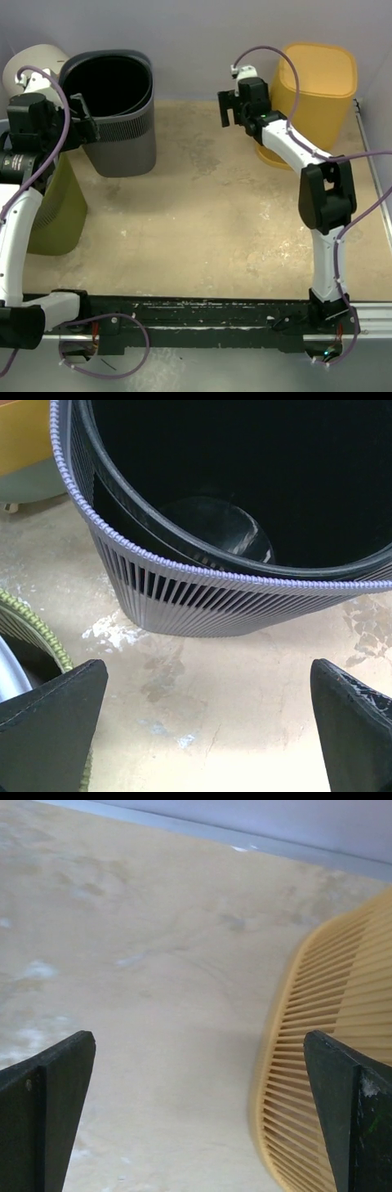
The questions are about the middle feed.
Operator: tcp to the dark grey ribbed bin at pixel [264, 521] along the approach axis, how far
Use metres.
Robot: 0.315 metres.
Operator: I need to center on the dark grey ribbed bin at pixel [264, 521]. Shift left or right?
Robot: Right.
